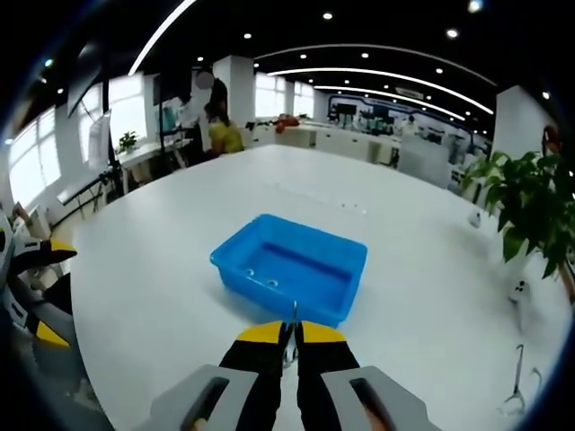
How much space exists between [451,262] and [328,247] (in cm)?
28.2

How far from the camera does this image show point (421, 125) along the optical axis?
3.532m

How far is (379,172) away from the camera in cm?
73.9

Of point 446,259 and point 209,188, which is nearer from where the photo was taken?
point 446,259

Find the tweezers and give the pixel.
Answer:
(294, 321)

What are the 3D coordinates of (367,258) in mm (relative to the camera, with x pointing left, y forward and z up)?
(-129, 296, -48)

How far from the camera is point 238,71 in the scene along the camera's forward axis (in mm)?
2950

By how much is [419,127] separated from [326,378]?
5618 millimetres

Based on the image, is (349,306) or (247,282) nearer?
(349,306)

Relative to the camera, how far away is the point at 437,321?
0.597ft

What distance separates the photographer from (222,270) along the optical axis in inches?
8.53

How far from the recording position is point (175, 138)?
6.148 ft

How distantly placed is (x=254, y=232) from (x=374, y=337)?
0.721 feet

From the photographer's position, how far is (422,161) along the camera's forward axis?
3.775 feet

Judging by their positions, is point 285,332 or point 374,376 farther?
point 285,332

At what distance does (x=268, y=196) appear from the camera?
0.474 m

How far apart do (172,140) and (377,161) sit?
3128 millimetres

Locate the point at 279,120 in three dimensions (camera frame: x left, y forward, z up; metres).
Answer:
(0.167, 2.824, 1.835)
